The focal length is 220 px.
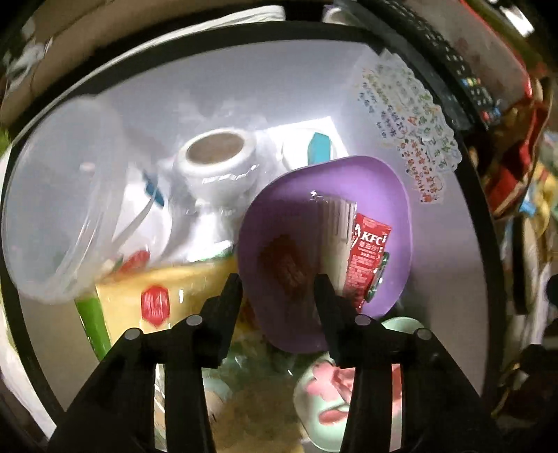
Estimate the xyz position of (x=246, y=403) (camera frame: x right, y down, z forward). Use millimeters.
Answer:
(-25, 138, 123)

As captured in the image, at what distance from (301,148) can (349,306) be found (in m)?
0.133

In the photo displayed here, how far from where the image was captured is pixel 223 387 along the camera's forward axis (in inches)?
4.84

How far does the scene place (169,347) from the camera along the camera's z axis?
2.44 inches

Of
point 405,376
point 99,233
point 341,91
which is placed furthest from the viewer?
point 341,91

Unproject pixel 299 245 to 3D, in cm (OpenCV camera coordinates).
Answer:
(1.3, 1.2, 12.9)

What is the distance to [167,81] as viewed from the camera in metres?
0.121

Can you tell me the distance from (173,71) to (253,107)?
82 millimetres

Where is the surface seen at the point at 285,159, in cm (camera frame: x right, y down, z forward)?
(0.7, -5.6, 17.7)

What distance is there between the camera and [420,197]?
118 mm

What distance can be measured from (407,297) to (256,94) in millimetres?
218

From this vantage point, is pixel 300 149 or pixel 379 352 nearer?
pixel 379 352

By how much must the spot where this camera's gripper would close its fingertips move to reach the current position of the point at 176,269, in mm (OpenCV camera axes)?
(-69, -5, 3)

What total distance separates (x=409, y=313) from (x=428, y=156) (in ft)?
0.414

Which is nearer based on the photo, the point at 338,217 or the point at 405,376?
the point at 405,376

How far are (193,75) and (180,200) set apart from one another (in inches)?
4.02

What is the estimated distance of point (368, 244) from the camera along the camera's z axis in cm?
13.5

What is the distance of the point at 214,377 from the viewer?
4.88 inches

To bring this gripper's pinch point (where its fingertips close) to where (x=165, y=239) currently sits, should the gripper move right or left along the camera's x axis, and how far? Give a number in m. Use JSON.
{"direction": "left", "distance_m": 0.079}

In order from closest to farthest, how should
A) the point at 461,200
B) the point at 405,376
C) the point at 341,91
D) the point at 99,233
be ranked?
the point at 405,376
the point at 461,200
the point at 99,233
the point at 341,91

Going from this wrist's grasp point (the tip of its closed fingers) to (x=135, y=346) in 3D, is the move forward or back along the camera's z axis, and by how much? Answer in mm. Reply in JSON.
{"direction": "back", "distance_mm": 72}

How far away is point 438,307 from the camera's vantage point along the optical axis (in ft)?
0.367

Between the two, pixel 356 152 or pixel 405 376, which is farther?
pixel 356 152

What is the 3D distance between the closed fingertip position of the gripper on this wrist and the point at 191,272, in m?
0.059

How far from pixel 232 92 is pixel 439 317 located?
24.2 centimetres

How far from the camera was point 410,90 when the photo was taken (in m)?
0.095

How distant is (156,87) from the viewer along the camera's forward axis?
120mm
